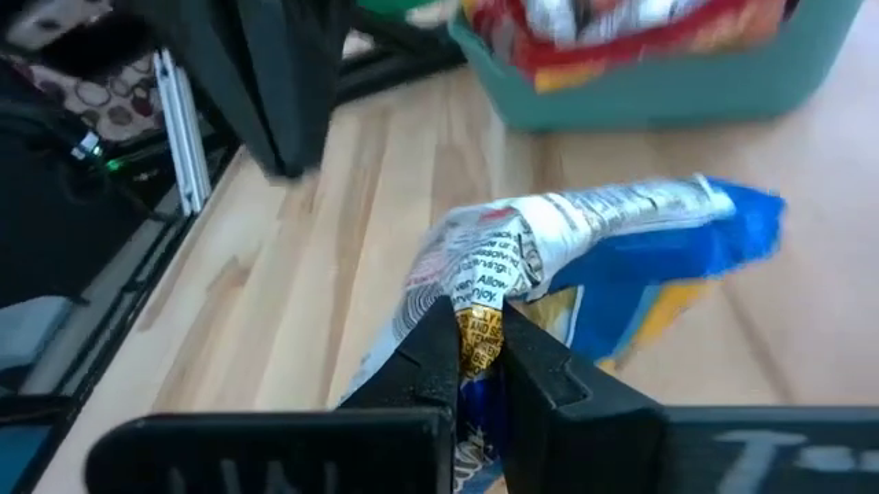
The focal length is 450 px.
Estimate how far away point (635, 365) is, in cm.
17.7
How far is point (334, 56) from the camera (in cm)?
12.7
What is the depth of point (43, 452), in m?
0.27
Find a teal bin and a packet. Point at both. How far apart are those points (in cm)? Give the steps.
Teal bin: at (688, 89), depth ≈ 22.8 cm
Packet: at (569, 246), depth ≈ 10.8 cm
Gap in the image plane ≈ 12.7 cm
Depth gap = 22.8 - 10.8 = 12.0 cm
Straight-line distance = √(gap in the image plane² + depth gap²) = √(12.7² + 12.0²) = 17.5 cm
